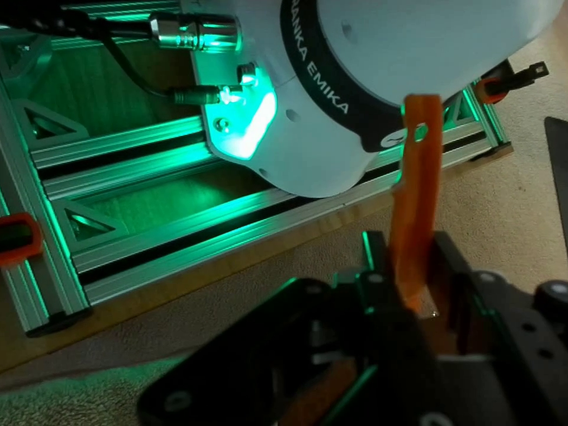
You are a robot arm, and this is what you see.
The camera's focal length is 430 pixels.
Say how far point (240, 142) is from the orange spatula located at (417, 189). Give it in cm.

Approximately 21.9 centimetres.

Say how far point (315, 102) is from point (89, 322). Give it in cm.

Approximately 22.6 centimetres.

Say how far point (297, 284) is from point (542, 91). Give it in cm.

Approximately 211.2 centimetres.

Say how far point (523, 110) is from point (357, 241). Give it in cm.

Approximately 103.7 centimetres.

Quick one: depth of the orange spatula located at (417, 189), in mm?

Looks like 151 millimetres.

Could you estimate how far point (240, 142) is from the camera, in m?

Point (240, 142) sits about 0.349 metres away.

